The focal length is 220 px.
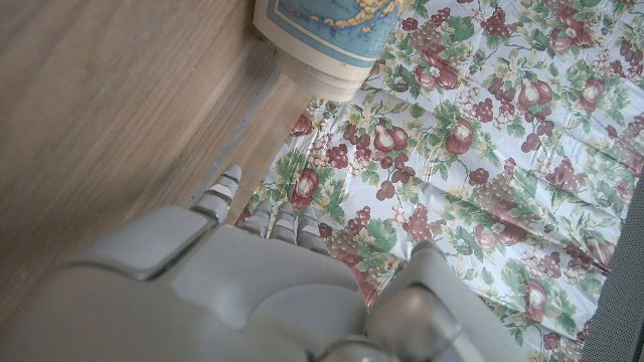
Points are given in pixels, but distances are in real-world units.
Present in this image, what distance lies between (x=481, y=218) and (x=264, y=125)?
22.86 inches

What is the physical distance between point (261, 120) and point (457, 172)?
499 millimetres

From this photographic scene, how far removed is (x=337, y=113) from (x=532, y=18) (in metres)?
0.619

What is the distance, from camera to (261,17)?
0.594 feet

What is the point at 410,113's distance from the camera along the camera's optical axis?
0.575 meters

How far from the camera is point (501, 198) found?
56.4 cm

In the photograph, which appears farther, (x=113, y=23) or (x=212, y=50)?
(x=212, y=50)

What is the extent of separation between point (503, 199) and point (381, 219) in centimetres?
31.7

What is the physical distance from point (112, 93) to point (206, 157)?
0.127 metres

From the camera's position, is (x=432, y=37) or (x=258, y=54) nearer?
(x=258, y=54)

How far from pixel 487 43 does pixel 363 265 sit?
65.0 centimetres

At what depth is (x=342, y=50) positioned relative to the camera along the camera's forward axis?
0.610ft

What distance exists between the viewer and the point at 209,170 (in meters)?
0.265

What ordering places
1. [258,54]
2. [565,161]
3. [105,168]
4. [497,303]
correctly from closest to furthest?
1. [105,168]
2. [258,54]
3. [497,303]
4. [565,161]

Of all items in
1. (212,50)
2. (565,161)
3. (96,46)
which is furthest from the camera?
(565,161)

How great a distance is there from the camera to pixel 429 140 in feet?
1.888

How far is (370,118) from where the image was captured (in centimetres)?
59.0

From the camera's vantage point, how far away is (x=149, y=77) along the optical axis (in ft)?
0.440

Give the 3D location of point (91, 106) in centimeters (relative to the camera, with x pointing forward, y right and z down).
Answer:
(11.3, -11.8, -3.9)

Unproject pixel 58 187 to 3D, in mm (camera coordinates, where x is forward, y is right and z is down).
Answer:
(119, -142, 0)

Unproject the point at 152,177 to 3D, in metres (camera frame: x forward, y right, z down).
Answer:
(0.182, -0.139, -0.008)

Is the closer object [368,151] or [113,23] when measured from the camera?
[113,23]

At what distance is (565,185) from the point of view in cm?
58.5
